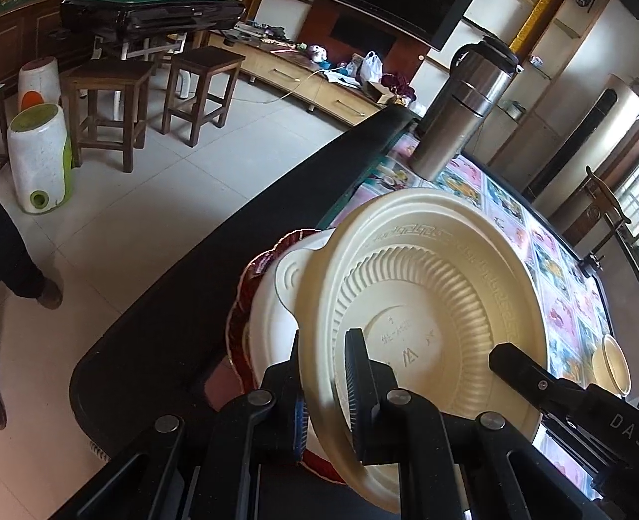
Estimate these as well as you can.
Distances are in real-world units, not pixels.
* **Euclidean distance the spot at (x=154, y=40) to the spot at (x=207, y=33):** 0.80 m
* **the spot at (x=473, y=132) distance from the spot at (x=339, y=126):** 1.96 m
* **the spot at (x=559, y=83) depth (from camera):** 1.51 m
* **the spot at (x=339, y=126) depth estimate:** 2.22 m
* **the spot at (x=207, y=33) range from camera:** 1.94 m
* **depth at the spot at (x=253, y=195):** 1.42 m
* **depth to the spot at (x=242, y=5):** 1.35 m
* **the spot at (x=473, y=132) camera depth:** 0.44 m
